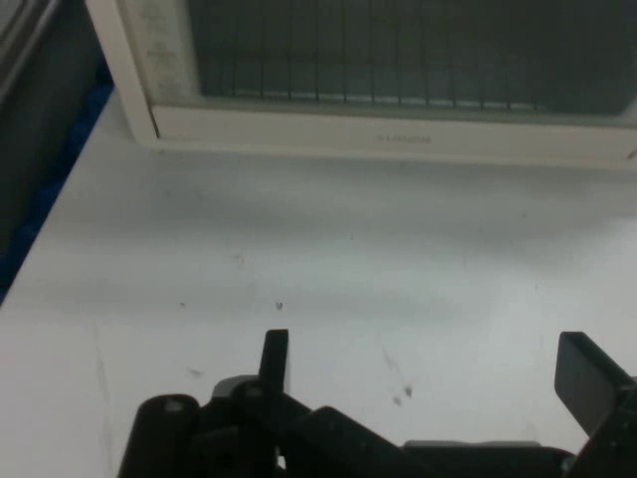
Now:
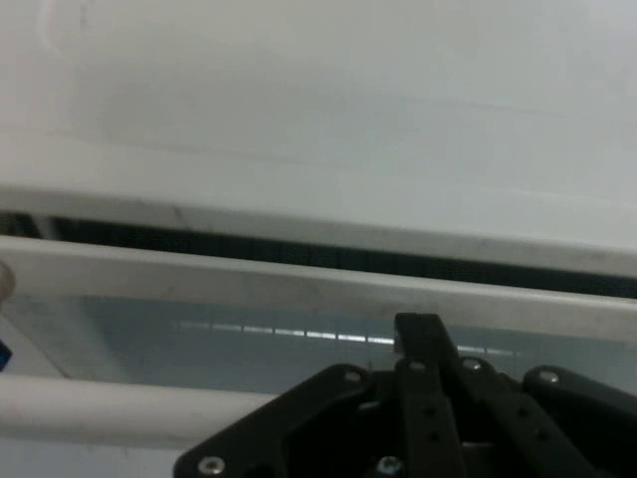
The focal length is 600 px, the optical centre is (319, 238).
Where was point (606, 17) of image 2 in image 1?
out of view
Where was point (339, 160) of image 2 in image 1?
out of view
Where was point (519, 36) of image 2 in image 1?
out of view
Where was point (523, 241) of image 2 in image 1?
out of view
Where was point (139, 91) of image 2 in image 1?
out of view
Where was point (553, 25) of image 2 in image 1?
out of view
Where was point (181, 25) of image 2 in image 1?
out of view
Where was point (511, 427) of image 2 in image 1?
on the gripper
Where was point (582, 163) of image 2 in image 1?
out of view
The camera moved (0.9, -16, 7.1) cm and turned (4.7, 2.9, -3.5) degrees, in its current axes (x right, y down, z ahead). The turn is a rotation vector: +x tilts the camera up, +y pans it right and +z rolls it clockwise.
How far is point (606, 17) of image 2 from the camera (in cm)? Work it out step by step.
In image 1: out of view, so can't triangulate
Estimated depth ≈ 24.9 cm
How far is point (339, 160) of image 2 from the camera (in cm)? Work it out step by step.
In image 1: out of view, so can't triangulate
Estimated depth ≈ 20.0 cm
